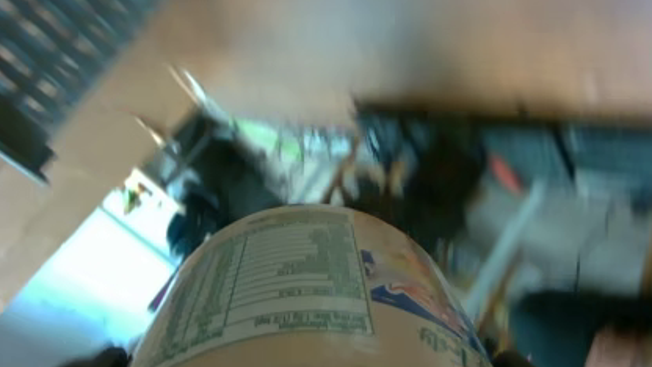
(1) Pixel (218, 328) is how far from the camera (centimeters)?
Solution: 7.5
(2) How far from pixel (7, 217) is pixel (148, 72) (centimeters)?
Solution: 30.6
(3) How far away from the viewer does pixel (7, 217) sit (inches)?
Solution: 29.4
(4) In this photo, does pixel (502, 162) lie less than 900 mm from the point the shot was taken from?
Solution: Yes.
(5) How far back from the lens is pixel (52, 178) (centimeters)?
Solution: 77.3
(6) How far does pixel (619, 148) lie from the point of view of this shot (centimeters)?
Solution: 37.0
